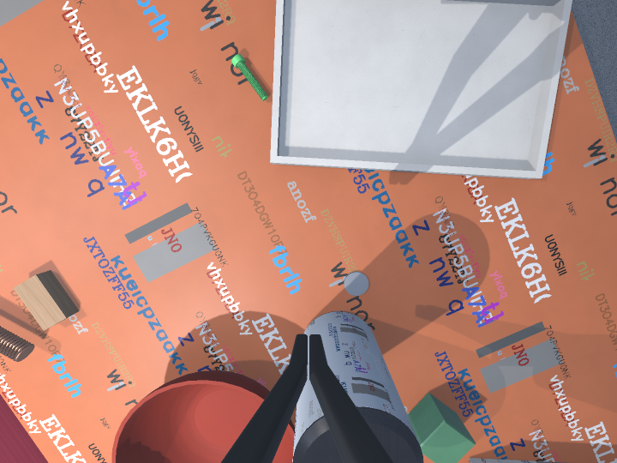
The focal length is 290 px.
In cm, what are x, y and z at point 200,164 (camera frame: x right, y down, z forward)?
(-8.9, -5.6, 24.3)

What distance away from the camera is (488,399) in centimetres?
27.0

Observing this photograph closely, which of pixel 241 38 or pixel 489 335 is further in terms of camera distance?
pixel 489 335

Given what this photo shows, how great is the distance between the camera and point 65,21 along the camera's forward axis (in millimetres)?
228

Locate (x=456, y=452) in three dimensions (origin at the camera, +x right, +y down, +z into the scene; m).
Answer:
(0.121, 0.181, 0.240)

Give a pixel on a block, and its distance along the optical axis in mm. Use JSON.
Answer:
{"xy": [440, 431], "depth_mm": 237}

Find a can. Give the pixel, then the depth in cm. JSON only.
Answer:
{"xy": [363, 387], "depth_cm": 15.7}

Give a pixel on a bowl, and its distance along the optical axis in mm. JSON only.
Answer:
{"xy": [194, 420], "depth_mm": 272}

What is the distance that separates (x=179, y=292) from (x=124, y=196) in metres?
0.09

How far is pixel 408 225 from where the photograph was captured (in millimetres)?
248

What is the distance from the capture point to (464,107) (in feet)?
0.76

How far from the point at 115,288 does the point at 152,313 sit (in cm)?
3.9

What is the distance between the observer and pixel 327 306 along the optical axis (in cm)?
25.9

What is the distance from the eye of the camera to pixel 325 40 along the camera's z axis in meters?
0.23

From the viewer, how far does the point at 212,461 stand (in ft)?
0.90

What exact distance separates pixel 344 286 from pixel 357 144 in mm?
121

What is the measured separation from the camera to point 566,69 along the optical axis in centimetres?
22.8

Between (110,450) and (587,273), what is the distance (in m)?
0.47

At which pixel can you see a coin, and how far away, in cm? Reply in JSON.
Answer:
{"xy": [356, 283], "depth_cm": 25.4}

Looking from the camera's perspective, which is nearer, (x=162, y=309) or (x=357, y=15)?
(x=357, y=15)

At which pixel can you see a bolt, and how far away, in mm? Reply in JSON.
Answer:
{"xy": [242, 66], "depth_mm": 225}

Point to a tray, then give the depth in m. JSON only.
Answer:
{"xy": [417, 84], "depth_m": 0.229}
